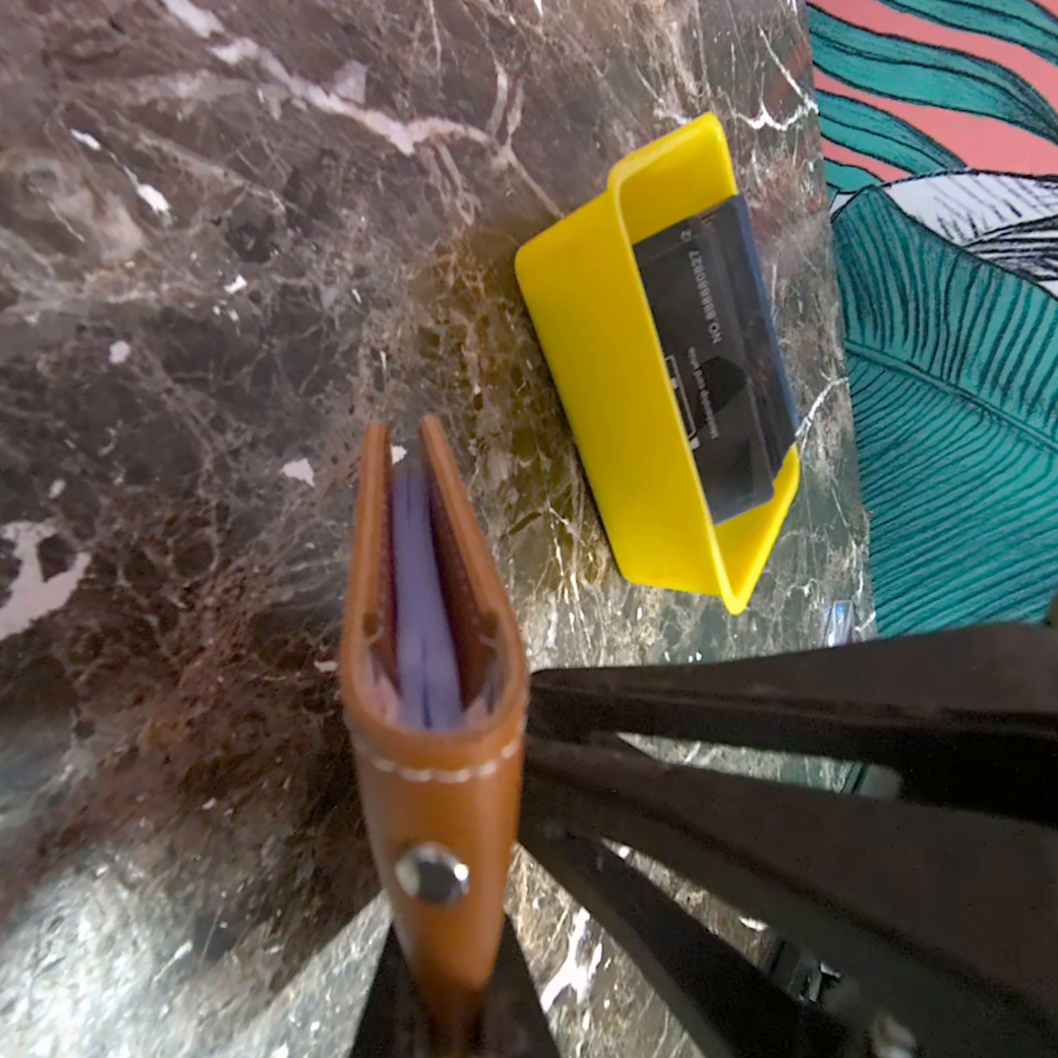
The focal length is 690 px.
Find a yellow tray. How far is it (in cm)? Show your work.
Position in the image: (592, 369)
Edge pixels: (613, 169), (709, 593)
Size in the image = √((709 − 613)² + (593 − 169)²) = 435 px
Real size ≈ 11.8 cm
Depth = focal length × real size ÷ size in the image = 690 × 11.8 ÷ 435 = 18.7 cm
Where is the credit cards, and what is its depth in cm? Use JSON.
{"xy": [719, 356], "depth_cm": 21.6}
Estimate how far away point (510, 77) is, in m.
0.213
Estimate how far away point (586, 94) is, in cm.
24.6
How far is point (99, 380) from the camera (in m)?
0.120
